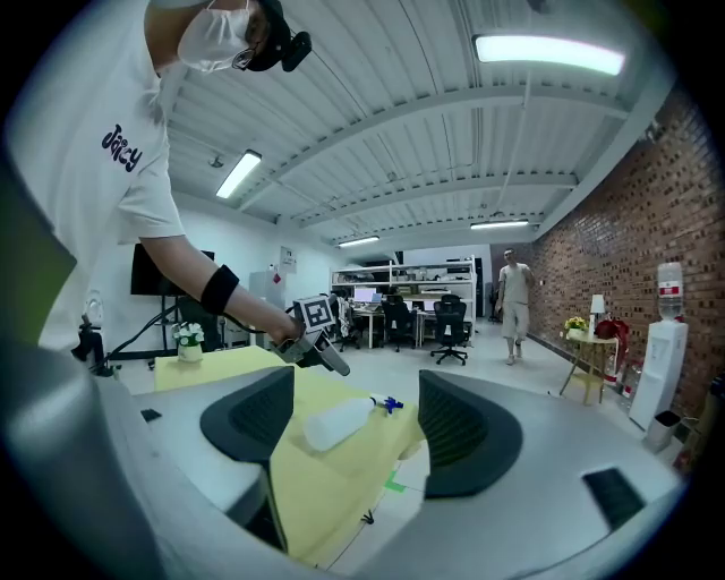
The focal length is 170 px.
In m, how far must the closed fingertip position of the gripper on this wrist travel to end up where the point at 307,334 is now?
0.247

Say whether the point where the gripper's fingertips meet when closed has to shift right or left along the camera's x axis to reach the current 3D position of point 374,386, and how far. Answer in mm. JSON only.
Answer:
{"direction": "right", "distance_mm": 195}

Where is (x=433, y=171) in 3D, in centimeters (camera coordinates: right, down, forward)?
(111.2, -171.4, 215.7)

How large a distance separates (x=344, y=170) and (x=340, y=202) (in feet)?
3.029

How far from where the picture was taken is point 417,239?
14.576 ft

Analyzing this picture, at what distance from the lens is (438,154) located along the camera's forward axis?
180.3cm

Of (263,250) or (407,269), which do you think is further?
(407,269)

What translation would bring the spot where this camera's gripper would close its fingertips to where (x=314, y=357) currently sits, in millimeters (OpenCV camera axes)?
(-87, 98, 236)

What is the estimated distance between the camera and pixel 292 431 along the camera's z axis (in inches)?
13.23

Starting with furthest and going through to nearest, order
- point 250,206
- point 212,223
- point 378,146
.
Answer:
point 250,206 → point 212,223 → point 378,146

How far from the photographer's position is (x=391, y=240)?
4.743 meters

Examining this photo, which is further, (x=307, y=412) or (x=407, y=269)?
(x=407, y=269)

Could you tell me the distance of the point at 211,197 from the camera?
249.9 cm

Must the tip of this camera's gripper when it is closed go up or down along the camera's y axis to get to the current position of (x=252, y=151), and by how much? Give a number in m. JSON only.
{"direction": "up", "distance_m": 1.485}

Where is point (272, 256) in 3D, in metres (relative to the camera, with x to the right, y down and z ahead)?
(-1.956, -0.676, 3.617)

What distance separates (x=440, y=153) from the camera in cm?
178.1

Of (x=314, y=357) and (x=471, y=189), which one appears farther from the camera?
(x=471, y=189)

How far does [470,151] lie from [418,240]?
2.862 meters

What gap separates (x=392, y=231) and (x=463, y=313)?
2.831m

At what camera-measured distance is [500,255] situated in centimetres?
586.2

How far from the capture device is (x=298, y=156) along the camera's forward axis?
189.7cm

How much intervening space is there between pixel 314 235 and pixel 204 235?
2.641 meters

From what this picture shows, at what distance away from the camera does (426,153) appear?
1.821 m

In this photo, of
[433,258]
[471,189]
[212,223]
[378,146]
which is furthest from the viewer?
[433,258]

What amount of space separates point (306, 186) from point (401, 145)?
168.2cm

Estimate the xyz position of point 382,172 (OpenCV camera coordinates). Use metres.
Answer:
(0.356, -1.718, 2.299)

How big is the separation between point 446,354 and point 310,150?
3634mm
